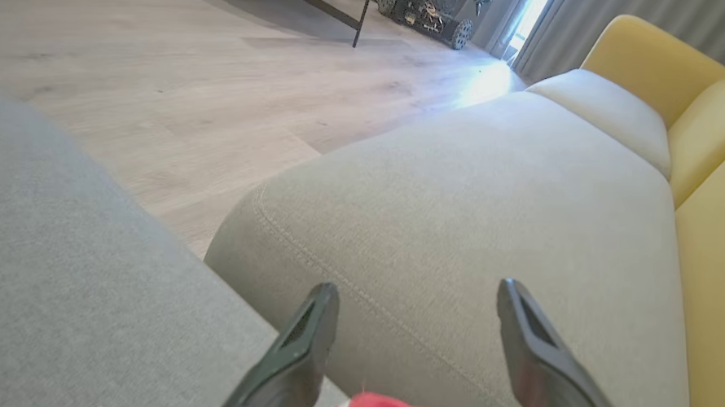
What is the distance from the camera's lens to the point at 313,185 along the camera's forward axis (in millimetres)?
474

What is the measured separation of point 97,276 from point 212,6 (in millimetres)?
1862

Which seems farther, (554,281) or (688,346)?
(688,346)

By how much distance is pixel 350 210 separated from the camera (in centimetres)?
44.6

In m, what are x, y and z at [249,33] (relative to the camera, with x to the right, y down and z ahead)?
(-0.442, -0.669, 1.770)

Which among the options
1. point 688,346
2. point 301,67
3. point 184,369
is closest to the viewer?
point 184,369

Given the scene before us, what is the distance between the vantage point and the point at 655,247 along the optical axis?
65.5 cm

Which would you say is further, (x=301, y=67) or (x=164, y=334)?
(x=301, y=67)

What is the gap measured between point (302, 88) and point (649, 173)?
1.16 m

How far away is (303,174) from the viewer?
491mm

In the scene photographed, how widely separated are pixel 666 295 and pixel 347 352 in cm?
50.7

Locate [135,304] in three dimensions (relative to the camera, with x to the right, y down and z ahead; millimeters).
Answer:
(-142, 64, 262)

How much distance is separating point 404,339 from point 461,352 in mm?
55

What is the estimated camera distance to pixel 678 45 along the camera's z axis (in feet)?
6.53

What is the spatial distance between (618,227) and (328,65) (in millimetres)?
1431

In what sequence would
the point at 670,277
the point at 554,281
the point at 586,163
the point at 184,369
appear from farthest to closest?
1. the point at 586,163
2. the point at 670,277
3. the point at 554,281
4. the point at 184,369

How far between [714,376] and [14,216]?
0.71 metres

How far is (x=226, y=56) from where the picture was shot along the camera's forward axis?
5.016 ft

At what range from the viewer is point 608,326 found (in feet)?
1.37

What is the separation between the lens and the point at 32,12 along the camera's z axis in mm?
1325

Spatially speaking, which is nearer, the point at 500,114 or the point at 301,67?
the point at 500,114

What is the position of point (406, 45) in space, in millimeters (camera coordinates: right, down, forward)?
(267, -931, 2519)

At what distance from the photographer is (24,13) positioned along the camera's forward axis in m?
1.30
